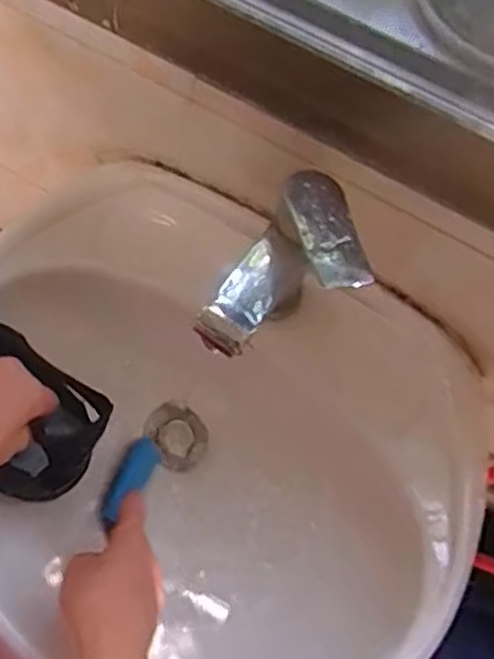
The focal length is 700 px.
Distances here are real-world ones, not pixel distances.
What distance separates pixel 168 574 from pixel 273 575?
89mm

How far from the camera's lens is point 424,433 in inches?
24.46

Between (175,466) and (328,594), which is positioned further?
(175,466)

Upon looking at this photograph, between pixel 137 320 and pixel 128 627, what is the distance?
24.0 cm

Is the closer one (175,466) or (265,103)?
(265,103)

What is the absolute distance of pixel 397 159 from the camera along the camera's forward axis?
498 mm

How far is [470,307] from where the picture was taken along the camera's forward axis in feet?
1.994

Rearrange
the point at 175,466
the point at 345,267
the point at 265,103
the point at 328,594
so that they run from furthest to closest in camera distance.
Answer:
the point at 175,466 > the point at 328,594 > the point at 265,103 > the point at 345,267

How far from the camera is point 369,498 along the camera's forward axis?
62.6 centimetres

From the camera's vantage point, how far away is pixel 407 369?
632 mm

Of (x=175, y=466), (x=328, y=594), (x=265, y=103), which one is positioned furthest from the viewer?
(x=175, y=466)

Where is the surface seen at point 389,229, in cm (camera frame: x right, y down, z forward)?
(10.6, -8.0, 56.1)

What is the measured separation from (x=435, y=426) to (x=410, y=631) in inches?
5.97

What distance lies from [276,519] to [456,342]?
0.216m

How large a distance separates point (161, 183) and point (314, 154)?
0.164m

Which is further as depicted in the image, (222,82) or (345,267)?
(222,82)

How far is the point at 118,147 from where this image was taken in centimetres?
66.6

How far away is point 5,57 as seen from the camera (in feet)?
2.112

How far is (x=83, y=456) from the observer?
1.885 feet

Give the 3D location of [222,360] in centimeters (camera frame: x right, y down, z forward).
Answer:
(-2.5, 2.5, 64.2)

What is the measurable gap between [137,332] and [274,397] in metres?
0.147

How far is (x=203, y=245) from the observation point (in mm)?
612

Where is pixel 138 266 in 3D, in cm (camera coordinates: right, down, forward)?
(-9.6, -5.6, 60.4)
